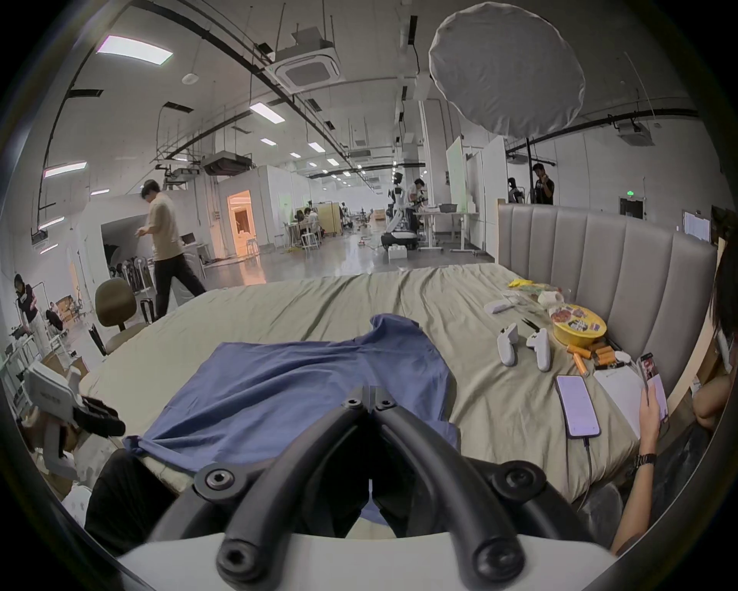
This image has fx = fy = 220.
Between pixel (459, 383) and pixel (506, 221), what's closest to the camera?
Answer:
pixel (459, 383)
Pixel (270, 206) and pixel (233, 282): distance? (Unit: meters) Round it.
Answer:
about 3.9 m
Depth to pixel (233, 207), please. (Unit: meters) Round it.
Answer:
about 6.4 m
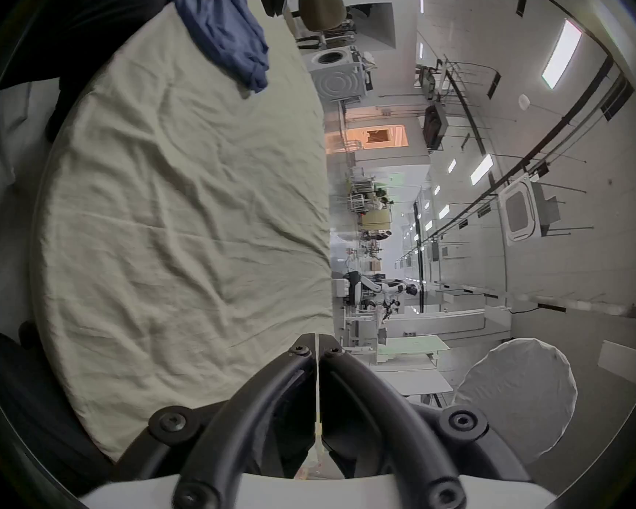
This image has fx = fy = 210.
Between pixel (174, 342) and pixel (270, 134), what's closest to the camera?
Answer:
pixel (174, 342)
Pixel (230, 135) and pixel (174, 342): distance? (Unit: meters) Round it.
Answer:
about 0.4 m
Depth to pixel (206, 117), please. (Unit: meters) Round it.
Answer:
about 0.3 m
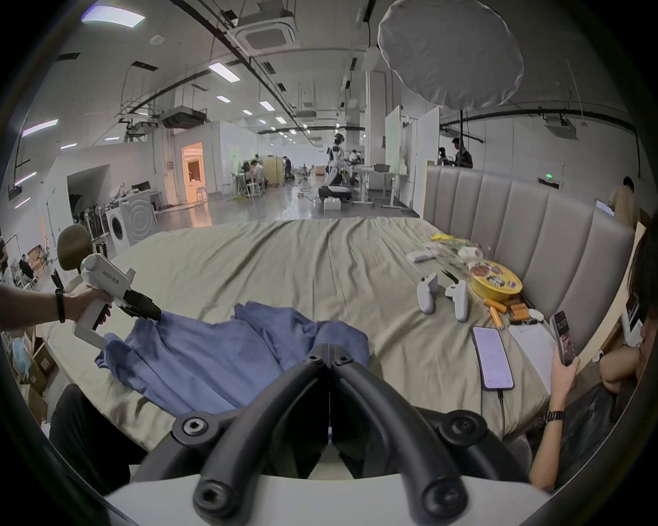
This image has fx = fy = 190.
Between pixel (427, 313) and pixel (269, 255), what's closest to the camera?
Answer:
pixel (427, 313)
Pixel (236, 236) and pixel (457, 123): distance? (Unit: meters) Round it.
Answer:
about 9.2 m
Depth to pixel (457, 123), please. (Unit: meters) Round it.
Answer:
about 5.4 m
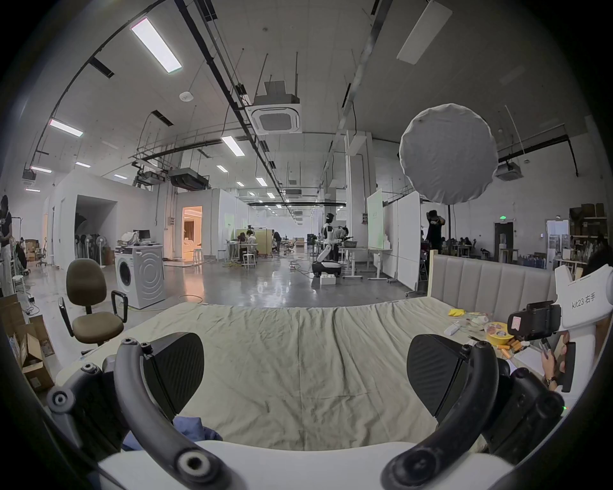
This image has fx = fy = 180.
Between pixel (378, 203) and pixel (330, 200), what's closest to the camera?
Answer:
pixel (378, 203)
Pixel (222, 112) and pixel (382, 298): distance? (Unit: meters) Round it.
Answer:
about 6.7 m
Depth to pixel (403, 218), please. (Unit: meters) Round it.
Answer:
about 3.3 m
